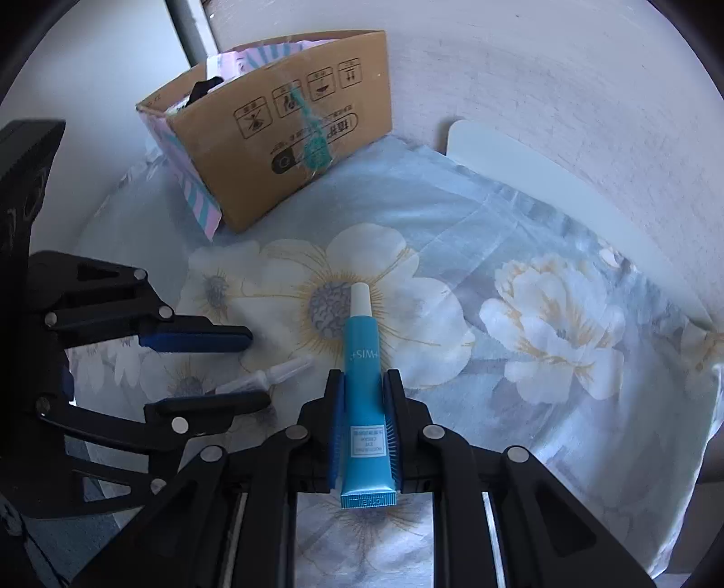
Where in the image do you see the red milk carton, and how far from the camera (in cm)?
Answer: Can't see any red milk carton
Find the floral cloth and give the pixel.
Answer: column 543, row 317
